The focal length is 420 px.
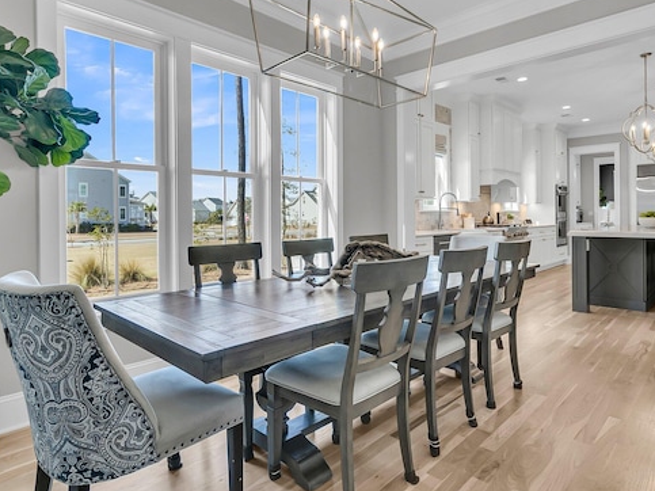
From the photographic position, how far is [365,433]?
2295 mm

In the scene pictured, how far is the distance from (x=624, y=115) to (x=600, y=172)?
119 inches

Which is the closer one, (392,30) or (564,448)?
(564,448)

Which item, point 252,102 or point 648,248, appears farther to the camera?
point 648,248

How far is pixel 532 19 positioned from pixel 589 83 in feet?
9.43

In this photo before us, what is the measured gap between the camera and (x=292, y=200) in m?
3.97

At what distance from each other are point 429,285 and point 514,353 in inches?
38.5

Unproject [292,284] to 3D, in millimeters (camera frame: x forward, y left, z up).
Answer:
(2484, 198, -220)

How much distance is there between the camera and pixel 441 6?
12.0 ft

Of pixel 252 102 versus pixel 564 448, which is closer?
pixel 564 448

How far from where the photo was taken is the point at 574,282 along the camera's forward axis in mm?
4745

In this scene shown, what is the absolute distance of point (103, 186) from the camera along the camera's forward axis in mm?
2898

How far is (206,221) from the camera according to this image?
3.41 metres

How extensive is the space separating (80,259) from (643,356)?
4.20 meters

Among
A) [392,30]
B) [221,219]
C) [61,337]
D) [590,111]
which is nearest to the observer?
[61,337]

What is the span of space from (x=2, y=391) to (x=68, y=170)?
131 centimetres

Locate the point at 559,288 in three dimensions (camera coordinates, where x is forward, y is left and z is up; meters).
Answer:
(6.12, -3.46, -0.63)

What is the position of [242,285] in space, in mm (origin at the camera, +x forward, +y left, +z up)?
(2483, 482, -226)

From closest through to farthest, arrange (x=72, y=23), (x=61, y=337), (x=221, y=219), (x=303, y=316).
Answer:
(x=61, y=337) < (x=303, y=316) < (x=72, y=23) < (x=221, y=219)

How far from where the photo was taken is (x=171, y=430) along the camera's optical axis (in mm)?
1447

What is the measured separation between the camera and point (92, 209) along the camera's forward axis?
9.40ft

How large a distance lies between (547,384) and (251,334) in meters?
2.31

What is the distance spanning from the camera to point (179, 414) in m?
1.52
